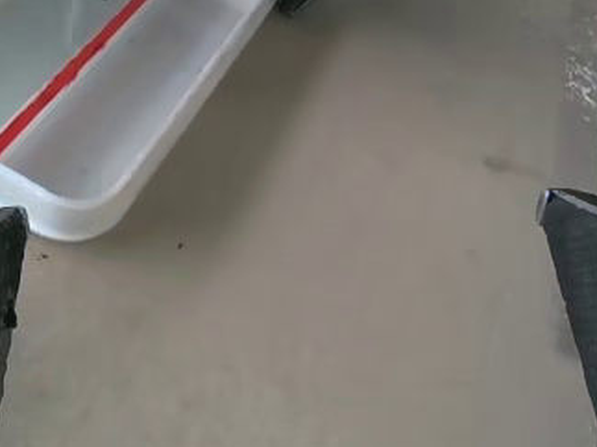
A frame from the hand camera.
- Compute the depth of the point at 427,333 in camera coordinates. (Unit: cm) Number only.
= 21.9
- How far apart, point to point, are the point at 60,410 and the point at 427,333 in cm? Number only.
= 10.8
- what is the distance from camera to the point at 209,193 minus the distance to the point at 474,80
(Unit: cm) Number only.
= -9.1
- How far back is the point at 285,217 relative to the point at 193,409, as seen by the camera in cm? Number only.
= 4.8
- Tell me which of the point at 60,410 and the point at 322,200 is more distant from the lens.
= point at 322,200
